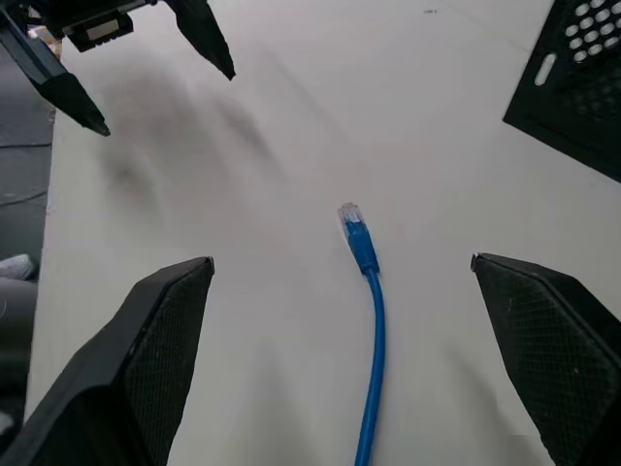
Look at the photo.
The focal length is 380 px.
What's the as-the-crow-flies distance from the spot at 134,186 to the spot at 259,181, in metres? 0.076 metres
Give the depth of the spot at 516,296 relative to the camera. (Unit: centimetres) 8.3 centimetres
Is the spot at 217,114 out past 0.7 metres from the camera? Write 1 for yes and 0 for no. 0
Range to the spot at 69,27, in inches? 8.2 inches
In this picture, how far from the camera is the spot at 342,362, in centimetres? 16.0 centimetres
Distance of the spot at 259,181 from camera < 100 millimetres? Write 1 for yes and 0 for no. 0
